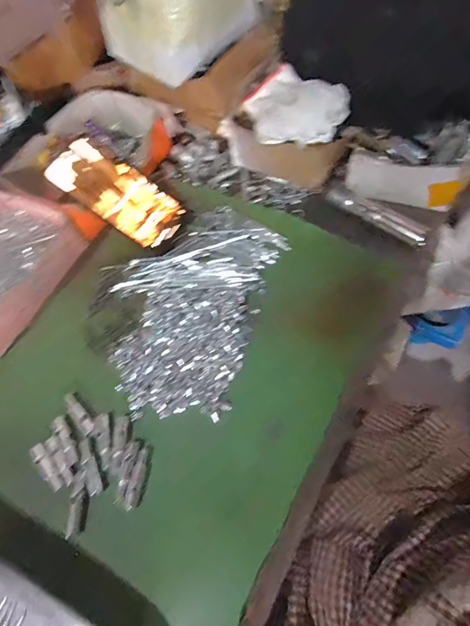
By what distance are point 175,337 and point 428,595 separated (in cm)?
30.7

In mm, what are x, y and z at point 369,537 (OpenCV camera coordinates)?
(155, 258, 414)

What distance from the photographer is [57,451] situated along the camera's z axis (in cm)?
35.1

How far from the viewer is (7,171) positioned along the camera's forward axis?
481 millimetres

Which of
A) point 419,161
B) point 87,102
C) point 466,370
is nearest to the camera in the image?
point 419,161

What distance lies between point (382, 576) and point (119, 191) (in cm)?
49.9

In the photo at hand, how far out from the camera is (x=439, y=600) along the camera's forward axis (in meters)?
0.265

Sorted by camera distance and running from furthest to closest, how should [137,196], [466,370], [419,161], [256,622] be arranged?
[466,370] → [137,196] → [419,161] → [256,622]

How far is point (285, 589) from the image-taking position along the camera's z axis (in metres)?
0.380

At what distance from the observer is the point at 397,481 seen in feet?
1.388

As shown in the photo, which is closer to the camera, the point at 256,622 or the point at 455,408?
the point at 256,622

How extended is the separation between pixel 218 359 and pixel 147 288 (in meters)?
0.123

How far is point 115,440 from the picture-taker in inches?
13.79

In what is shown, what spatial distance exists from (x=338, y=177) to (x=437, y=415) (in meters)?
0.331

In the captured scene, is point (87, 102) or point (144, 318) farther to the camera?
point (87, 102)

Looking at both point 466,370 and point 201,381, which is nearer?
point 201,381

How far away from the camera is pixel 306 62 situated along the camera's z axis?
469mm

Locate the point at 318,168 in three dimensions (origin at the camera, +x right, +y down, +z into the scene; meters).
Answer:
(0.103, -0.179, 0.444)

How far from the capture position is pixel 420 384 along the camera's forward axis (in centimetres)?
94.0

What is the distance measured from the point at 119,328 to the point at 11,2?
0.374 metres

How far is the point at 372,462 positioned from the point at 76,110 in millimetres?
604

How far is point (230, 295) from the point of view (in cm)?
40.5

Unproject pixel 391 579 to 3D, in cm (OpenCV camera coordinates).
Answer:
(14.9, 25.4, 34.3)
